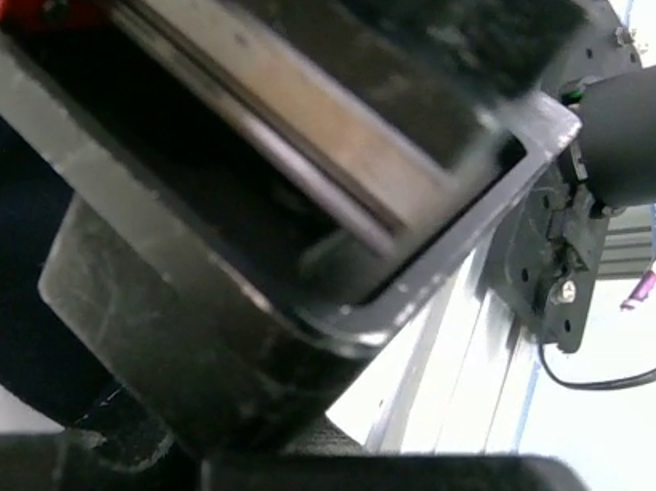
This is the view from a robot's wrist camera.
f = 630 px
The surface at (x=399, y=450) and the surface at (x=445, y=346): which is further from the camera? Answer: the surface at (x=445, y=346)
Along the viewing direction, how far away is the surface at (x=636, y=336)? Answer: 0.370 metres
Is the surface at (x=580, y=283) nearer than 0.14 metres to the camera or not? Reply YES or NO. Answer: NO
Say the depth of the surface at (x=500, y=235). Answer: 0.274 metres
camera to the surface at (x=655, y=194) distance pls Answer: 0.299 metres
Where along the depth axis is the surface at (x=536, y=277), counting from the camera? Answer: 0.282 metres
